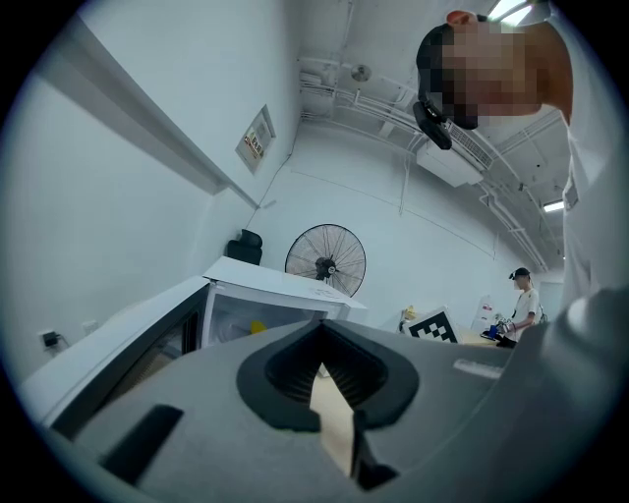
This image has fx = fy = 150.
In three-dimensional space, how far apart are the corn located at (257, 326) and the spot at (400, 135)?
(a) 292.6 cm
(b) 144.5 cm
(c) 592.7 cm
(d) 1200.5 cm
(a)
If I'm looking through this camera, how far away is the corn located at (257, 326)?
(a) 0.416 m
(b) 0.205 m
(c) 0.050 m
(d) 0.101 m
(a)
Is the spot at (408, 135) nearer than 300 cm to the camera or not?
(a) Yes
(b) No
(a)
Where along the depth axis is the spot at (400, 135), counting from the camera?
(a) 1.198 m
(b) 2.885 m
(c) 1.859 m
(c)
